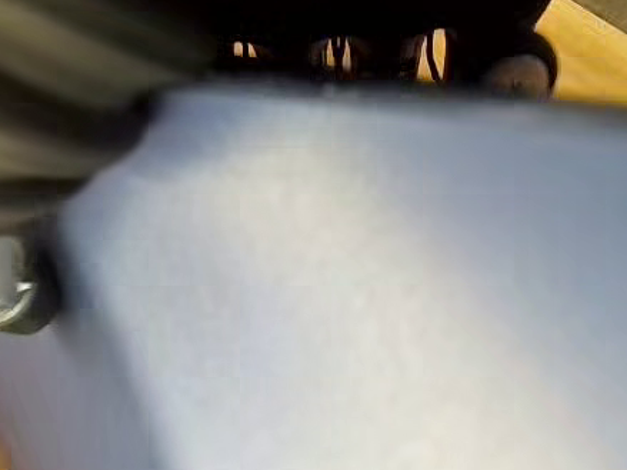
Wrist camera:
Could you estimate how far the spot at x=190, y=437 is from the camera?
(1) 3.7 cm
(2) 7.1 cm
2
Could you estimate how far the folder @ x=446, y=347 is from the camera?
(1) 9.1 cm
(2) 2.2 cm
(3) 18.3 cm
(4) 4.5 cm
4
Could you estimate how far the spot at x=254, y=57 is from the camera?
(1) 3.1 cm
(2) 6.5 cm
2
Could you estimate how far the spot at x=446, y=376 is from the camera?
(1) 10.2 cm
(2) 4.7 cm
2
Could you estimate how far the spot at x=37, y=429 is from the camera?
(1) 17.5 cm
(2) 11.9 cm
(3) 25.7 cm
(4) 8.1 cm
2
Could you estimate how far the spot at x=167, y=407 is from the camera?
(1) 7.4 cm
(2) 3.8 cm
1
